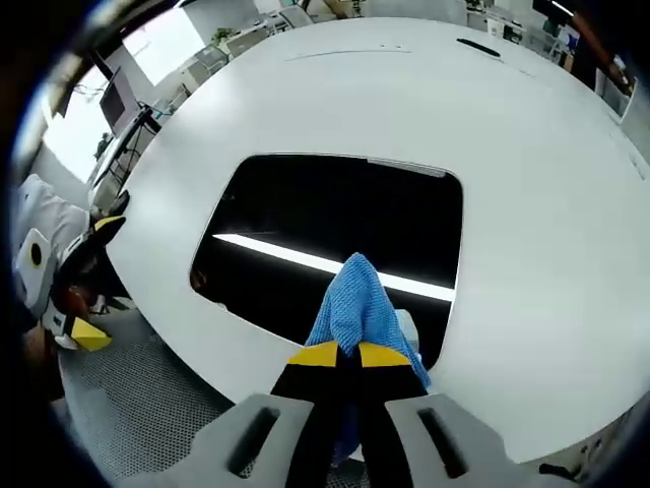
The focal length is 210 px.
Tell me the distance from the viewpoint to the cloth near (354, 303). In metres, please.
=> roughly 0.104 m
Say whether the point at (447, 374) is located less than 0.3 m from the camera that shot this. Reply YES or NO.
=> YES
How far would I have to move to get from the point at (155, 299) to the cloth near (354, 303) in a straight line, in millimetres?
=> roughly 247 mm
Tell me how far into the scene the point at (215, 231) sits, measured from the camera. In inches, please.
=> roughly 7.4 in
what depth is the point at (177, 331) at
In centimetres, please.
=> roughly 16.4 cm
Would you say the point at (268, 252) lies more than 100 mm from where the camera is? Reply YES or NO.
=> YES
